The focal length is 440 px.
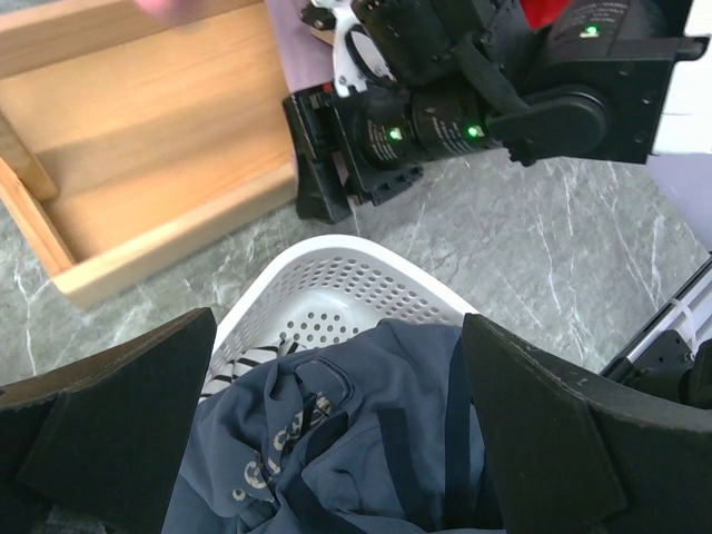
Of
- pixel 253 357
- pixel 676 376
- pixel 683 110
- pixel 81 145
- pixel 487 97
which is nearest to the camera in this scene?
pixel 683 110

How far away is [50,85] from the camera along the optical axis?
383mm

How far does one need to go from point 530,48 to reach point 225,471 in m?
0.296

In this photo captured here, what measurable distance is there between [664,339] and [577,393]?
1.791 feet

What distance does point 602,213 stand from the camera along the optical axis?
558 mm

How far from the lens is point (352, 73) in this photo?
0.318 m

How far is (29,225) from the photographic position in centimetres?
31.1

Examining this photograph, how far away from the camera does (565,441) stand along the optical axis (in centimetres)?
7.6

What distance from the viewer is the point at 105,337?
0.353m

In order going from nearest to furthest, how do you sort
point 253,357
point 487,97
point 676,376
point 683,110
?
point 683,110, point 487,97, point 253,357, point 676,376

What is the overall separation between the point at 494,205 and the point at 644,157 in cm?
30.0

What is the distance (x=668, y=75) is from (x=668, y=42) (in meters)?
0.013

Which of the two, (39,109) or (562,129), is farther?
(39,109)

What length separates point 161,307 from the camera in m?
0.373

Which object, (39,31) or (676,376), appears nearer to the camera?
(39,31)

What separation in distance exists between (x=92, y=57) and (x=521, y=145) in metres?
0.393

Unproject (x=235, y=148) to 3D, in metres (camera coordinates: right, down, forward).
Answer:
(-0.116, -0.118, 0.423)

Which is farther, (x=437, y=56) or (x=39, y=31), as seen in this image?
(x=39, y=31)

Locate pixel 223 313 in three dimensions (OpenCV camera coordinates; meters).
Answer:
(-0.117, 0.038, 0.386)

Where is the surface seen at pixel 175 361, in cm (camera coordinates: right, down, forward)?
(-4.9, 2.5, 11.8)

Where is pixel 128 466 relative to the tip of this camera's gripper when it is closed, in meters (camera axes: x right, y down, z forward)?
(-0.044, 0.026, -0.055)

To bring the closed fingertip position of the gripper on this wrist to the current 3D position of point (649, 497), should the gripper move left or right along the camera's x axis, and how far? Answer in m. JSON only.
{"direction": "right", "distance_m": 0.045}

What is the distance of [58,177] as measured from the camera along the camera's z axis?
368 mm

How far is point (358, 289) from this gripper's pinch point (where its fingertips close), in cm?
23.5

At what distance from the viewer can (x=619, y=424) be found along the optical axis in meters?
0.061

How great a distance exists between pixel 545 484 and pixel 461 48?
0.205m

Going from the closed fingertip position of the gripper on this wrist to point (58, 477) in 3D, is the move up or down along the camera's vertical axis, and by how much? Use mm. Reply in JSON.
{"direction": "down", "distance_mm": 17}
